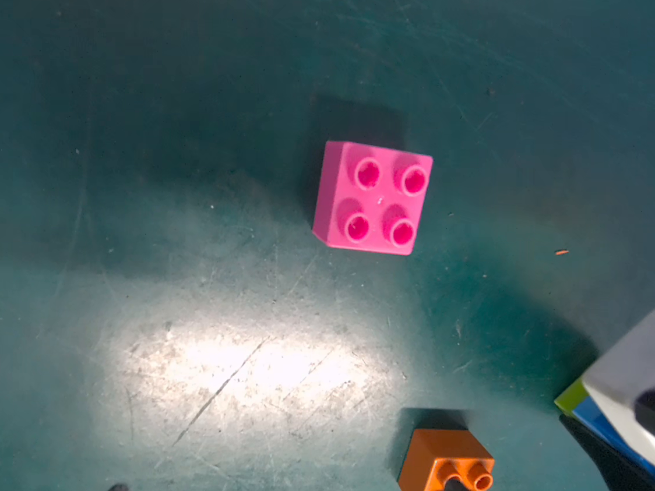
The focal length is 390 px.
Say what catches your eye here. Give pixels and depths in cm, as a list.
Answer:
- loose pink brick (373, 198): 13.0 cm

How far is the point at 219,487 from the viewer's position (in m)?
0.169

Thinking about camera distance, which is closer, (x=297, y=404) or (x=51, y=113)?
(x=51, y=113)

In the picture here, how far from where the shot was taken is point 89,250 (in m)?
0.125

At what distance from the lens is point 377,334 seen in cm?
16.8

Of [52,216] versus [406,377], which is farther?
[406,377]

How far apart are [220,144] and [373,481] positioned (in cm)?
16.5

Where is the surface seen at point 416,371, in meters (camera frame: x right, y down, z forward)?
(0.039, 0.053, 0.180)

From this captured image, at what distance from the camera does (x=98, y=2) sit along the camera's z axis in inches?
4.19

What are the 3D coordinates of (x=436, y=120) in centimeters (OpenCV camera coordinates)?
(3.8, -4.2, 14.7)

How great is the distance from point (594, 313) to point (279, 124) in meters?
0.172

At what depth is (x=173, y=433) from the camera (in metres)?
0.154

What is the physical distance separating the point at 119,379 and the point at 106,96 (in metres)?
0.095

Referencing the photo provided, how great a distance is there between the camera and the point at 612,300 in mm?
201

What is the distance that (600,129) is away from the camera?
0.169m

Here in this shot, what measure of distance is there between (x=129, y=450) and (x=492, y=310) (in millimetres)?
164

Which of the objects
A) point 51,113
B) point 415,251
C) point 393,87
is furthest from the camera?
point 415,251

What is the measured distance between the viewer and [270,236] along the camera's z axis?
142mm
